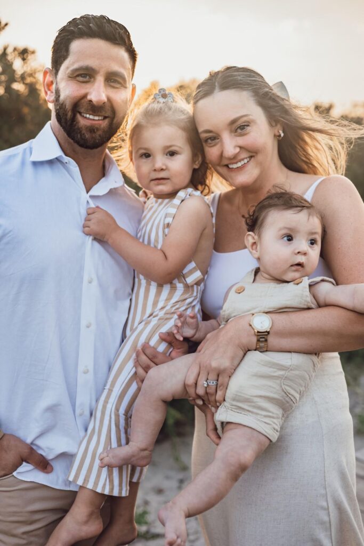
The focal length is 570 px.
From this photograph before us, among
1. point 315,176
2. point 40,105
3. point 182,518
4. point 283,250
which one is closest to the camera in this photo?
point 182,518

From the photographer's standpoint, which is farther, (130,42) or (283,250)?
(130,42)

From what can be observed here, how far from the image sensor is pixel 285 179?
2.71 meters

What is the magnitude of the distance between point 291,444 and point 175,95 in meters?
1.76

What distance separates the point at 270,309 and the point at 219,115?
3.09 feet

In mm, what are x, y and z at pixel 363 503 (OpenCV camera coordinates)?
(1408, 1792, 4441)

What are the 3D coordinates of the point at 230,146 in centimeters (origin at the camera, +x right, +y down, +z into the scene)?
(22, -57, 257)

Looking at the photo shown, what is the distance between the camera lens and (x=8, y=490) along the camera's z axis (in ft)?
7.53

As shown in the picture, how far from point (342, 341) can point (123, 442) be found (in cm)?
99

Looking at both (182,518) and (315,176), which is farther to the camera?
(315,176)

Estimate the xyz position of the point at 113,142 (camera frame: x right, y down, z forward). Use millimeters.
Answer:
(-387, -740, 3244)

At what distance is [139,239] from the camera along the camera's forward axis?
2.70 metres

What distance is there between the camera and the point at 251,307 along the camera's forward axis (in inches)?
89.7

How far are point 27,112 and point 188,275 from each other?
355 cm

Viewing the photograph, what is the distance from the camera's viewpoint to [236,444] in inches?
80.0

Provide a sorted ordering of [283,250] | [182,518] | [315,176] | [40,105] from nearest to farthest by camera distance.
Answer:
1. [182,518]
2. [283,250]
3. [315,176]
4. [40,105]

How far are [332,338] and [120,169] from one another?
5.21ft

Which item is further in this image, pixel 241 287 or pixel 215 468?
pixel 241 287

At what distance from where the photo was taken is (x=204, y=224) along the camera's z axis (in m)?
2.60

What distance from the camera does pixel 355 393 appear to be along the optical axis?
6.42m

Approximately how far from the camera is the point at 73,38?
8.32ft

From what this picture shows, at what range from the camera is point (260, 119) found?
104 inches

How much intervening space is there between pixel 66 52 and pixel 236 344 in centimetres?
149
